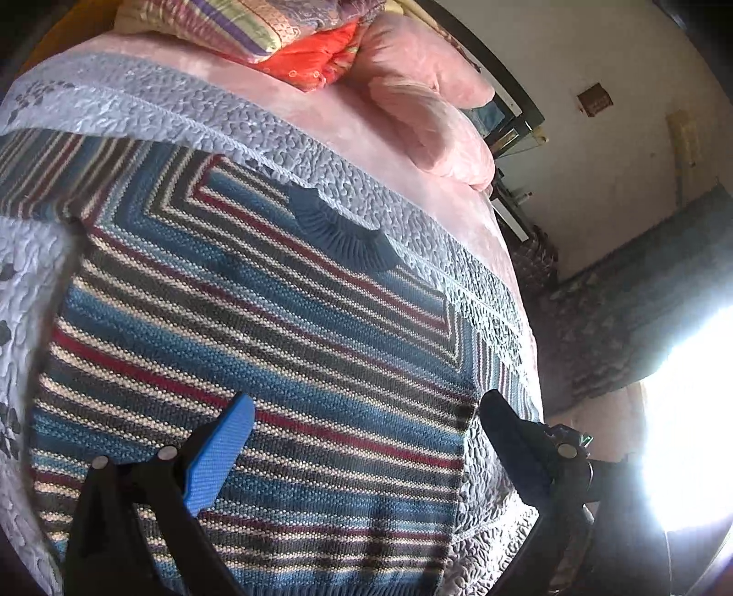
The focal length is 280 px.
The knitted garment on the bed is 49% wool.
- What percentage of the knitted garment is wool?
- The knitted garment is 49% wool.
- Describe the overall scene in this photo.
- A striped knitted garment is spread out on a bed with a textured grey cover and pink bedding. Pillows and colourful fabrics are piled at the far end, and bright light comes in from the right. Two dark gripper fingers, one with a blue pad, reach in from the bottom of the view.
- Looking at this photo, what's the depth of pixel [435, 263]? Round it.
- 0.54 m
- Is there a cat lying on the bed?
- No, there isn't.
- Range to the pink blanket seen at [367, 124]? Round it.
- 0.65 m
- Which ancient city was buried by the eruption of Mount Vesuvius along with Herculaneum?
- Pompeii
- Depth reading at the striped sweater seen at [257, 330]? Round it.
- 0.25 m
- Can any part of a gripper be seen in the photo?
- Yes, dark gripper fingers are visible near the bottom.
